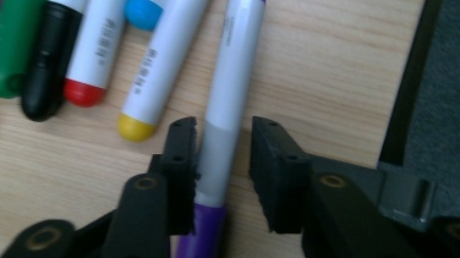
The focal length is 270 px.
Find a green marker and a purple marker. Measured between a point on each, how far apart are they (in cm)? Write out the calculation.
Green marker: at (20, 17), depth ~ 10.3 cm
Purple marker: at (246, 3), depth ~ 10.1 cm
Difference across the image ~ 8.8 cm
Depth difference = 10.3 - 10.1 = 0.2 cm
Total distance = sqrt(difference across the image**2 + depth difference**2) = sqrt(8.8**2 + 0.2**2) = 8.8 cm
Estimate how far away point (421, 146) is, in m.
0.73
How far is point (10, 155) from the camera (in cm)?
12.0
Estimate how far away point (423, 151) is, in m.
0.73
